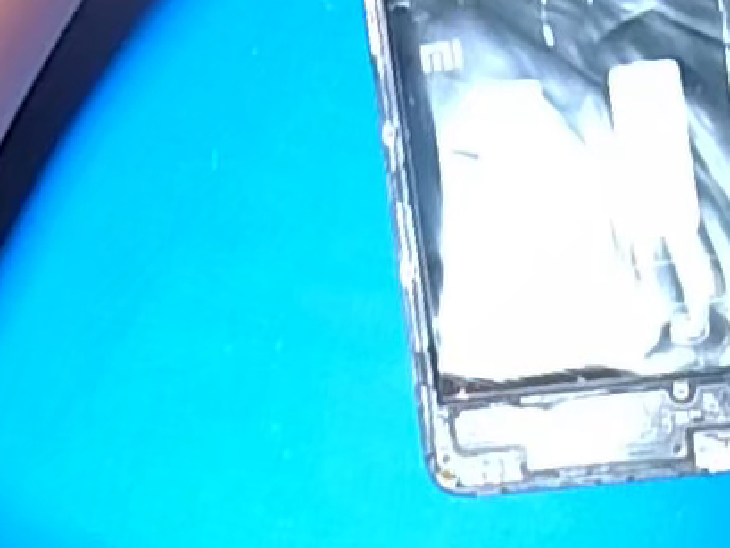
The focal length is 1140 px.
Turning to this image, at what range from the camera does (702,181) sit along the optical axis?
0.197m

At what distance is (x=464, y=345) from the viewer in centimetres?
21.1

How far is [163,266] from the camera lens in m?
0.236

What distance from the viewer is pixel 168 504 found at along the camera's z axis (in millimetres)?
239

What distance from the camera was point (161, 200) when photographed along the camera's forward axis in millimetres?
235

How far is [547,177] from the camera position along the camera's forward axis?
20.5cm

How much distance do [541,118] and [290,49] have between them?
0.051m

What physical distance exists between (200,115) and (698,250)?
99mm

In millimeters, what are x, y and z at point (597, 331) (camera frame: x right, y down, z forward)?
(42, 10, 204)

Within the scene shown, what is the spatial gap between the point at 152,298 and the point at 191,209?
0.020 m

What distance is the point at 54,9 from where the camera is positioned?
20.2 cm

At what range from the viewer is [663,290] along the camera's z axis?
201 millimetres

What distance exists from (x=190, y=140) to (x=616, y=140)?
8.4 cm

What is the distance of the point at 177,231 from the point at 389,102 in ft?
0.169

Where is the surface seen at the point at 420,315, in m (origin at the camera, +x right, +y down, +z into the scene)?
(0.011, 0.007, 0.213)

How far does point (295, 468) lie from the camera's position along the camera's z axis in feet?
0.750

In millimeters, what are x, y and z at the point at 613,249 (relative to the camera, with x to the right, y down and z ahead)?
(45, -5, 203)

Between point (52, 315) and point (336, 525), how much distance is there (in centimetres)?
7.1
